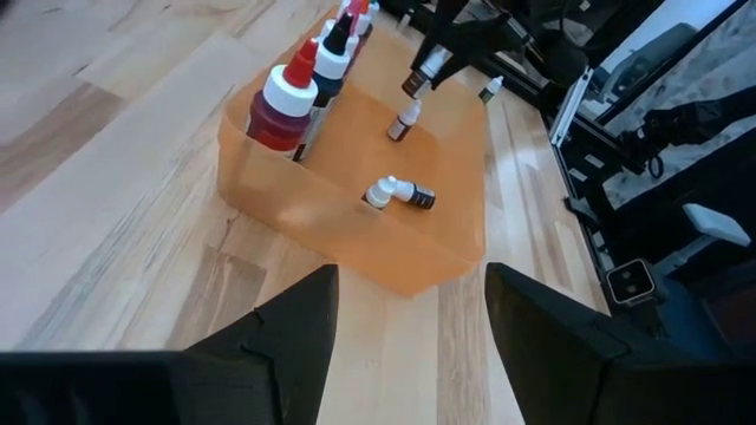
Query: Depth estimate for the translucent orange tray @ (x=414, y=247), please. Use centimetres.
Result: 24.1 cm
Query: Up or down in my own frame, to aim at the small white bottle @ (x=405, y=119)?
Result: up
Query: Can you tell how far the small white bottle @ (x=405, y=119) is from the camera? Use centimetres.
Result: 39.0 cm
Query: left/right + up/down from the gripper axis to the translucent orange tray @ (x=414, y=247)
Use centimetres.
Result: right 1.0 cm; down 4.6 cm
